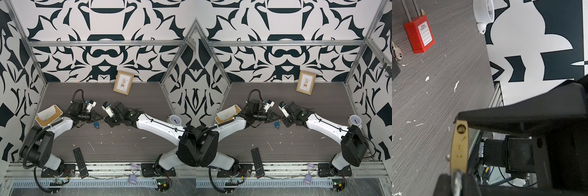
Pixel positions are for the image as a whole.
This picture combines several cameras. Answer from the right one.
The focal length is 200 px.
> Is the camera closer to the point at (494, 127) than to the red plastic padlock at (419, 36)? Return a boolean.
true
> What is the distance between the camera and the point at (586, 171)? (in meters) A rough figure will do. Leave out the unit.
0.13
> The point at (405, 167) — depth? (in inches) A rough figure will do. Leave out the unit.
10
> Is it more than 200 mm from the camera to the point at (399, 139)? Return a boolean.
true
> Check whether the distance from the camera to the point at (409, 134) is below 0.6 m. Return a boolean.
true
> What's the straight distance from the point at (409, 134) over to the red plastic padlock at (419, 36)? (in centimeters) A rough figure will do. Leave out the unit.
13
